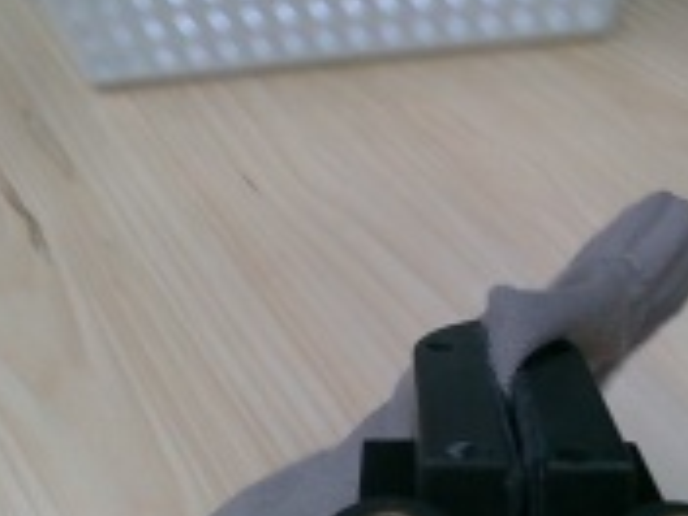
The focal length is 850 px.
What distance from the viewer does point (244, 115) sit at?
37.5cm

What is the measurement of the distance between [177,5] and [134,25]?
0.02 metres

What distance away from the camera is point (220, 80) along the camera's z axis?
15.51 inches

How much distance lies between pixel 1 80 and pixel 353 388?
9.79 inches

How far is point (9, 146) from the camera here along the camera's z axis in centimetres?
38.5

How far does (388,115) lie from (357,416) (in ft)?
0.47

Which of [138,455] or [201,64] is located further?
[201,64]

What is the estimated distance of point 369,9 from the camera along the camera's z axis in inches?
14.29

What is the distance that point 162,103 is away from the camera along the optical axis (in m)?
0.39

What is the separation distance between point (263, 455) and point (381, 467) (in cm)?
18.8

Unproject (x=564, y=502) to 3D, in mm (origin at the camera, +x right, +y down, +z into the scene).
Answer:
(19, 21, 72)

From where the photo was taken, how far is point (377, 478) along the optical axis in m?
0.09

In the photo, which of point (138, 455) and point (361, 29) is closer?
point (138, 455)

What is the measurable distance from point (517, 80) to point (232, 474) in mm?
207

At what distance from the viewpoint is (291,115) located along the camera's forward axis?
37.1 centimetres

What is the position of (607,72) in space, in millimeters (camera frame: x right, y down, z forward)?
(112, -79, 361)

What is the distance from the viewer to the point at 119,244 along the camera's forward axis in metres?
0.34

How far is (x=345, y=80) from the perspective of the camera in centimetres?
38.1

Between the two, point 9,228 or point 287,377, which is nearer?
point 287,377

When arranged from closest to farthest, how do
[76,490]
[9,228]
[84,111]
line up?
[76,490] < [9,228] < [84,111]

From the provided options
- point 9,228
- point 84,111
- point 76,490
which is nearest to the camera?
point 76,490

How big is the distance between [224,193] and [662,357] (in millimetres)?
179

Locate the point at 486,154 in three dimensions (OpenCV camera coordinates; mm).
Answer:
(57, -41, 339)
